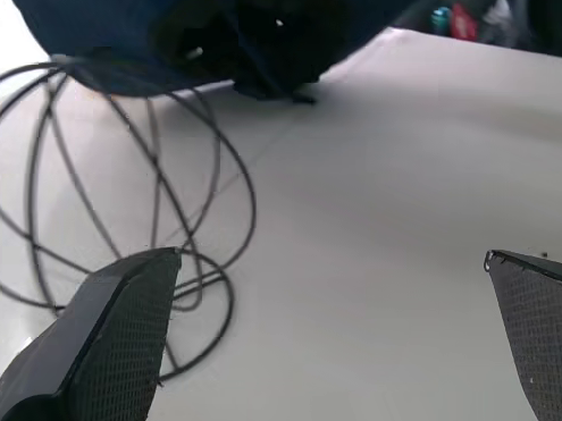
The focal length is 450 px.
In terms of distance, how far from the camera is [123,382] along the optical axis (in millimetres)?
71

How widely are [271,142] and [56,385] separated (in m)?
0.441

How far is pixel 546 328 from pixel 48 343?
83 millimetres

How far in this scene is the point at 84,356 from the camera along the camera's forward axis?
6.1 centimetres

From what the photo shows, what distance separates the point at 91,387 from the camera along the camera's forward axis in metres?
0.062

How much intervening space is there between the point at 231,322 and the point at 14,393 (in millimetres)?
274

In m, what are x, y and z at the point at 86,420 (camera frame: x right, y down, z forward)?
(-0.027, 0.029, 0.060)

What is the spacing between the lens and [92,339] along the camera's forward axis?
64 mm

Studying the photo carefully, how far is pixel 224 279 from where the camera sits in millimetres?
353

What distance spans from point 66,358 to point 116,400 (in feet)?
0.041

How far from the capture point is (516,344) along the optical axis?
9.0cm

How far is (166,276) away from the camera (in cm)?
9.3

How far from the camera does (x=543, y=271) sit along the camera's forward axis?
3.18 inches

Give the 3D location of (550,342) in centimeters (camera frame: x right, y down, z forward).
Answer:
(4.9, 2.4, 7.8)

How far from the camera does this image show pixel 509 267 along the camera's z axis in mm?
92

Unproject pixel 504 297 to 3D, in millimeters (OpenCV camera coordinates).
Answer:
(49, 19, 95)
